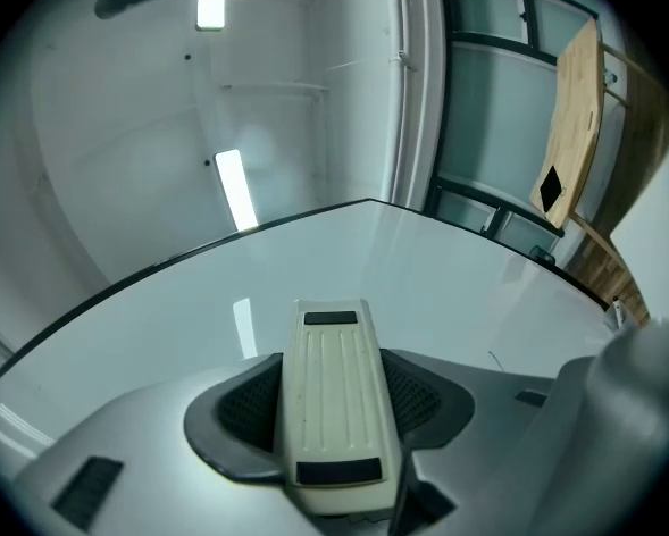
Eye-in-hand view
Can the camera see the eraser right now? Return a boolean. True
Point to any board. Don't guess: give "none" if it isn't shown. (186, 324)
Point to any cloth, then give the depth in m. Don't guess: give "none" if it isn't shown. none
